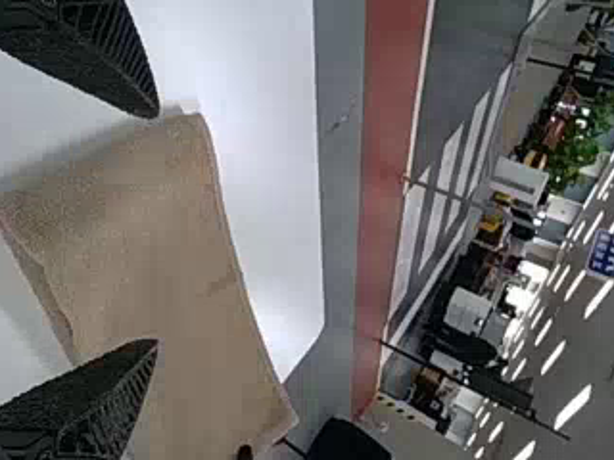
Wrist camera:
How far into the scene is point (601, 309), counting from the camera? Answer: approx. 248.0 in
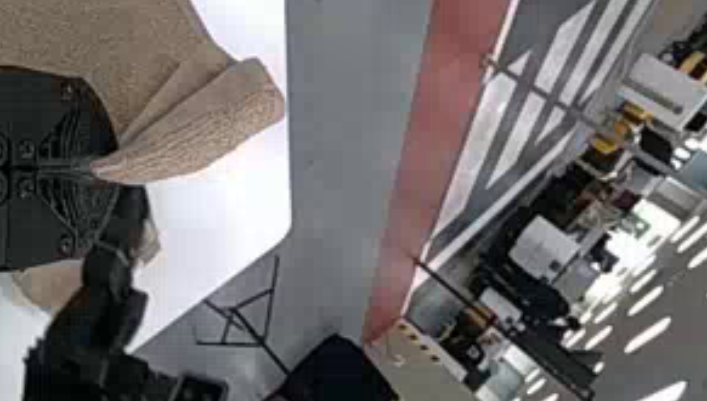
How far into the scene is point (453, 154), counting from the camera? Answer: approx. 169.0 in
